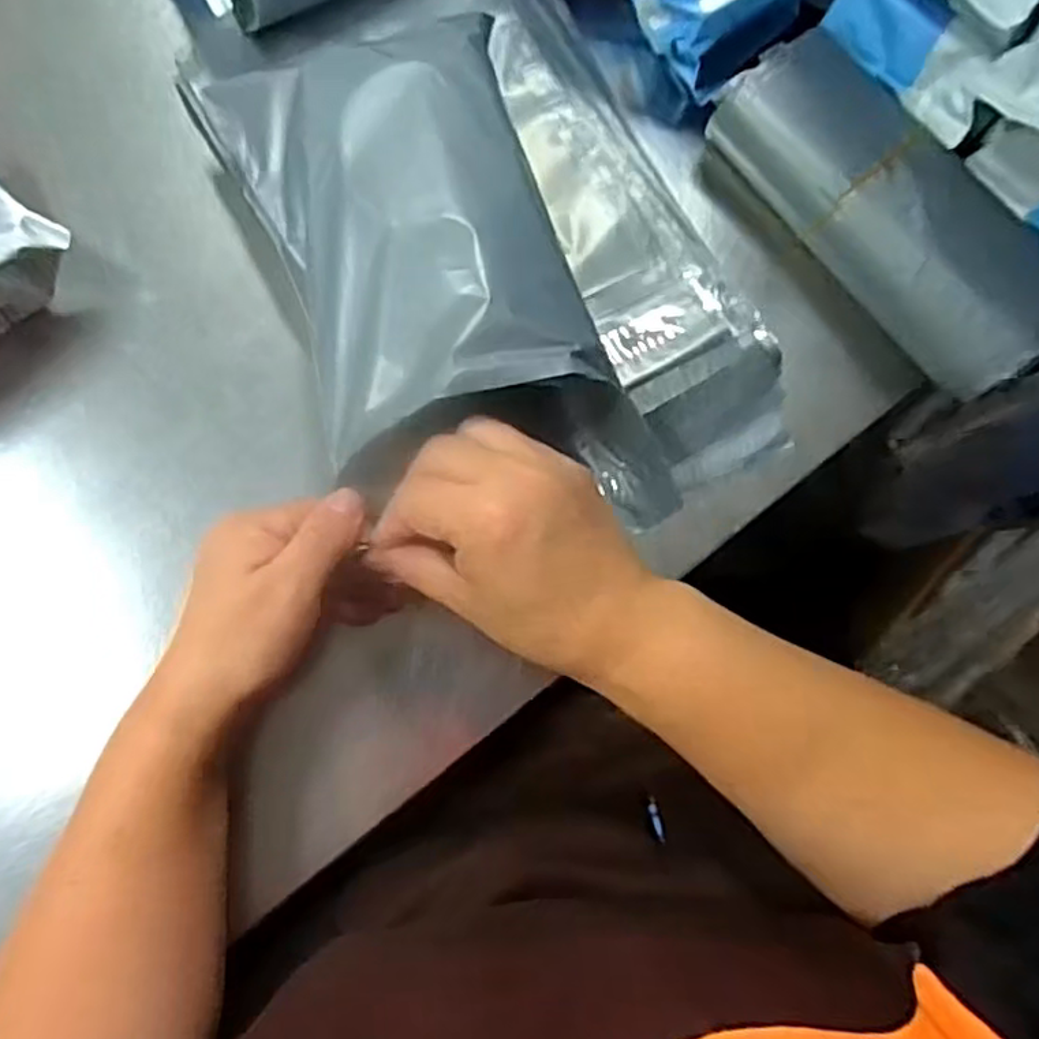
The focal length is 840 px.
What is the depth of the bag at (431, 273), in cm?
40.4
